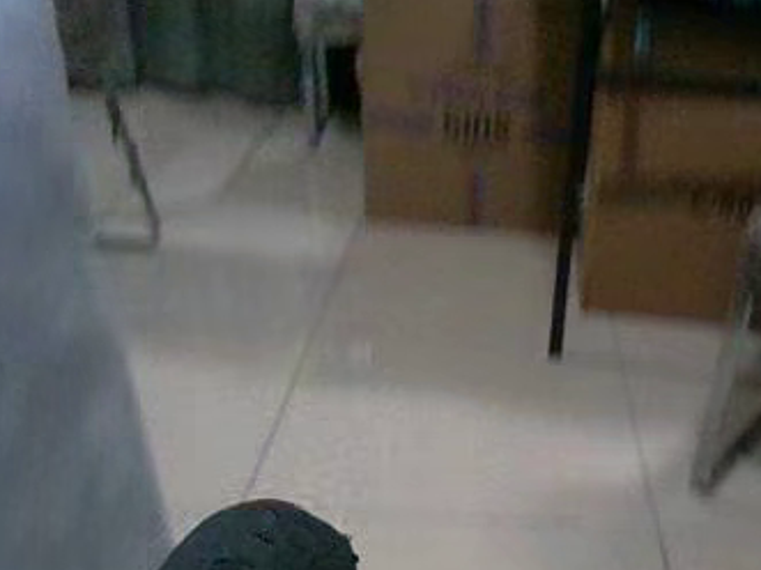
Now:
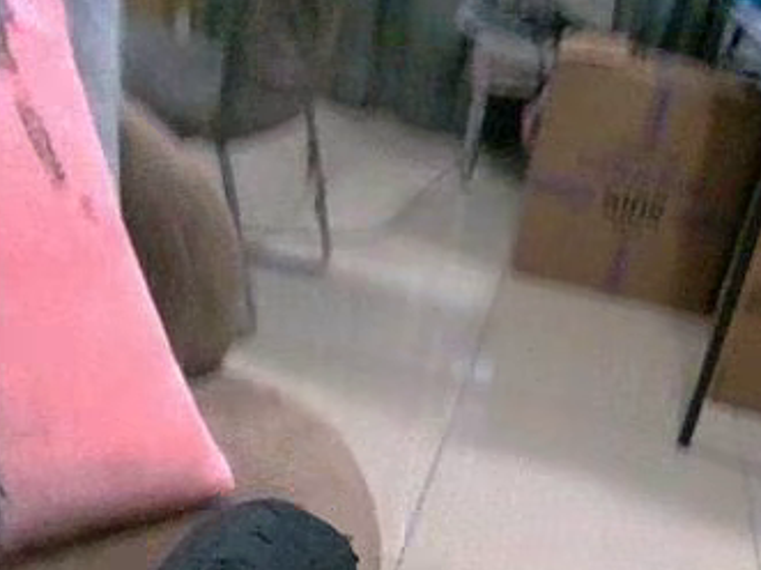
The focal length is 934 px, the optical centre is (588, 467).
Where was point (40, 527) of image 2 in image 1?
out of view
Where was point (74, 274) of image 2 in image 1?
out of view
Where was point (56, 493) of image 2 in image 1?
out of view
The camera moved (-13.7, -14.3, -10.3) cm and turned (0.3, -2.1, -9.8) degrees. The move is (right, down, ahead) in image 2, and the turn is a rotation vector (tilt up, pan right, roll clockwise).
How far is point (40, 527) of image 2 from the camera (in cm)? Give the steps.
Same point in image 1: out of view, so can't triangulate
Depth by eye ≈ 61.4 cm
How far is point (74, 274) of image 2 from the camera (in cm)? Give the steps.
Same point in image 1: out of view, so can't triangulate
Depth by eye ≈ 60.2 cm
